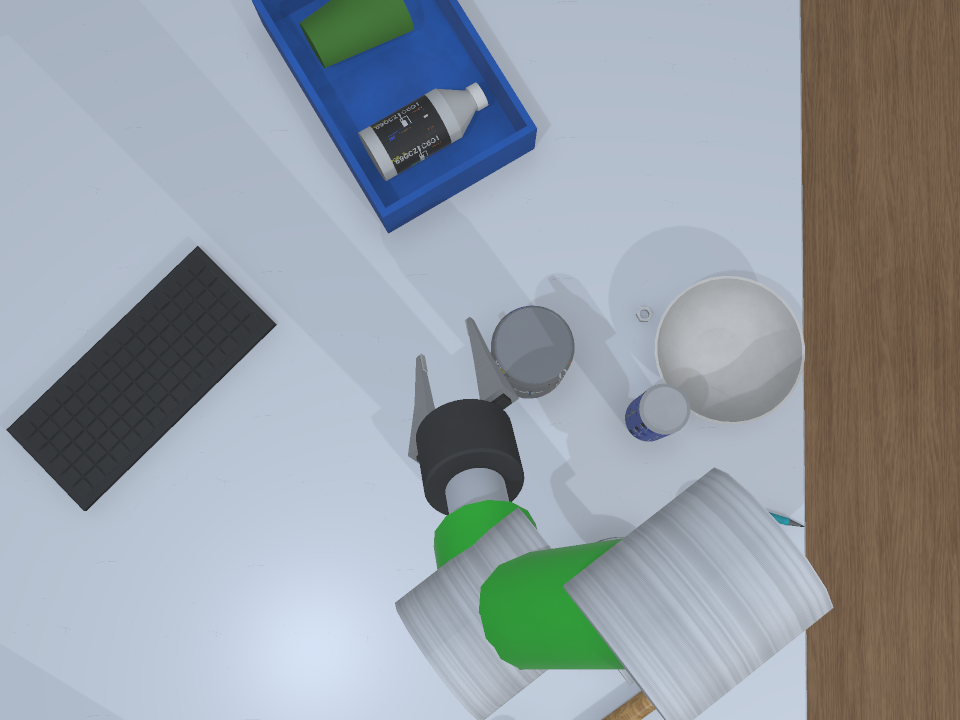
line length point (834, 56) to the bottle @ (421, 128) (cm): 124
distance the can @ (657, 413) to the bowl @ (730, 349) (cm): 19
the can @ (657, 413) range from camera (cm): 121
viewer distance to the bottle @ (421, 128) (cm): 132
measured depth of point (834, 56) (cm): 226
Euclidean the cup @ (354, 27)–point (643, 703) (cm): 82
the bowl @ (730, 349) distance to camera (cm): 135
